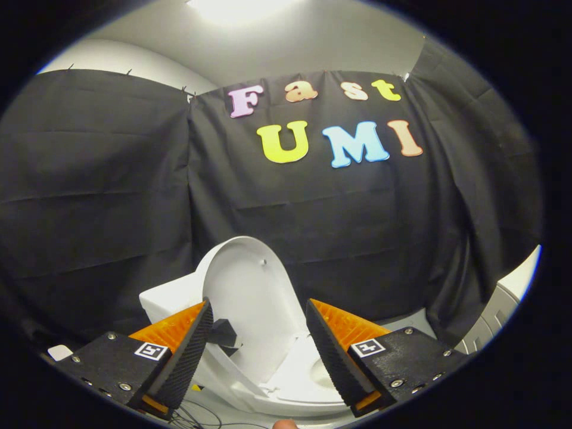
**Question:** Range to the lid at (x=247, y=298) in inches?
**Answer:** 16

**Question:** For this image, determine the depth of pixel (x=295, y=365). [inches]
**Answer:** 14

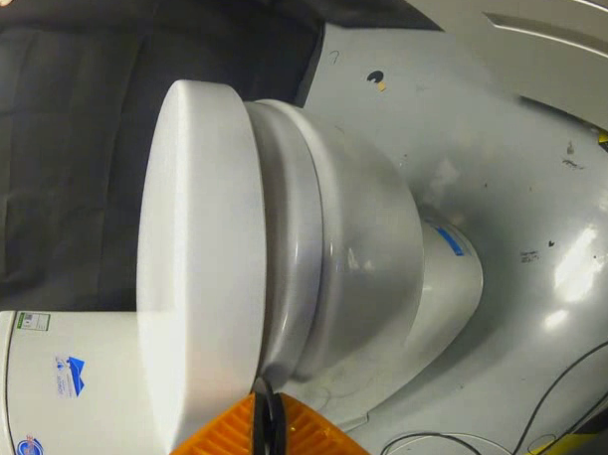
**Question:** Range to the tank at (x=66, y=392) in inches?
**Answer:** 13

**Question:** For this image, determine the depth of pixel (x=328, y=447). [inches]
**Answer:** 3

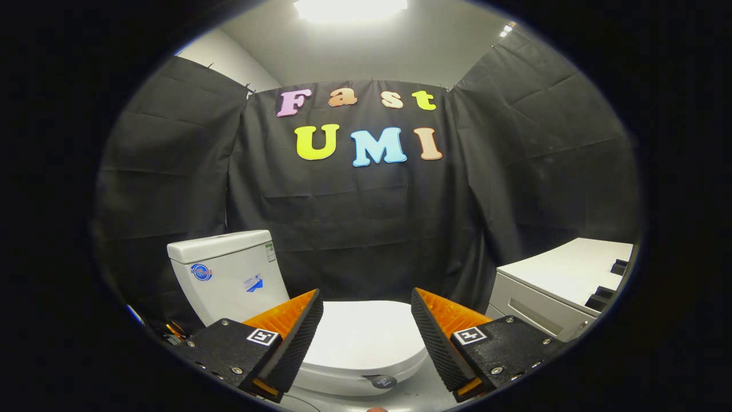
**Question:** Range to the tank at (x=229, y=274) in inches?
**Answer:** 13

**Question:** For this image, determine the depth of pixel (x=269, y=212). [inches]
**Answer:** 42

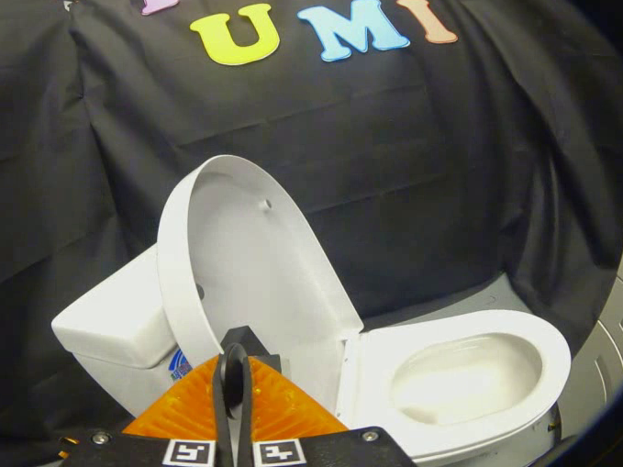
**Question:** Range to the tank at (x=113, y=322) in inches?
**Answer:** 6

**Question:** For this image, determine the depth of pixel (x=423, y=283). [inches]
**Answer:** 46

